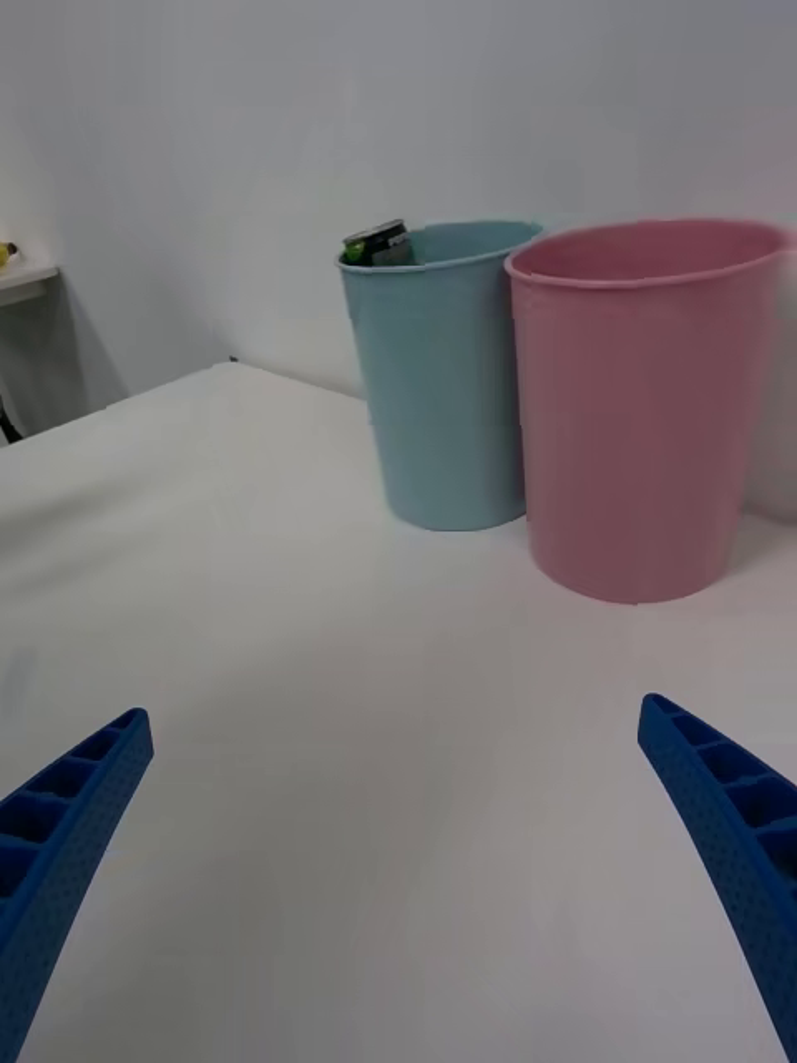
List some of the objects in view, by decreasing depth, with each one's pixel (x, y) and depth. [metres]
1. black and green object: [391, 243], 0.510 m
2. light blue plastic bin: [434, 336], 0.467 m
3. pink plastic bin: [643, 346], 0.354 m

